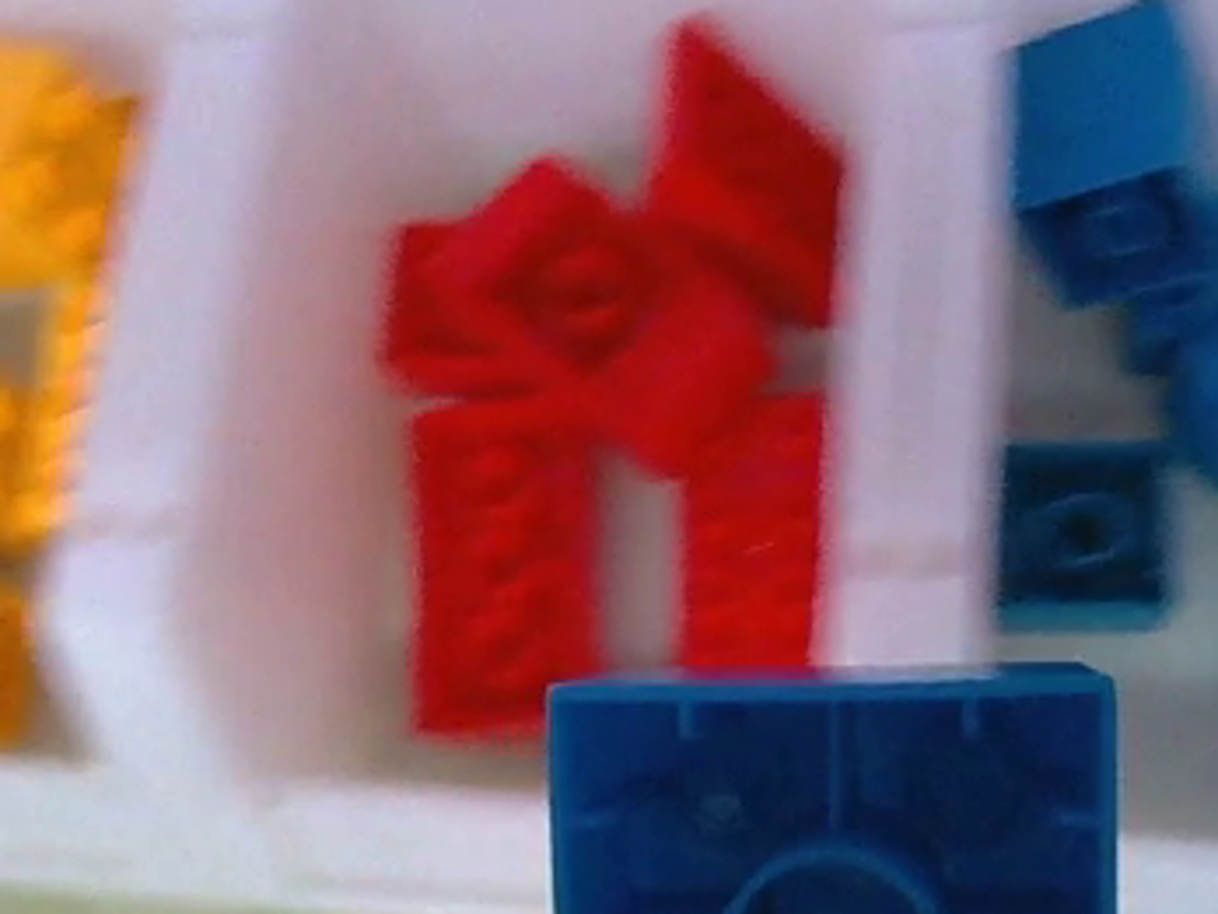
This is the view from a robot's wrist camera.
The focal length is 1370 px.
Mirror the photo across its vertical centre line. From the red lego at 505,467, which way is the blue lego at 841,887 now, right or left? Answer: Left.
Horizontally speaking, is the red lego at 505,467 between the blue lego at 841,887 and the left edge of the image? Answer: Yes.
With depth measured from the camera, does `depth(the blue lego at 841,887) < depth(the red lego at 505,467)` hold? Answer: Yes.
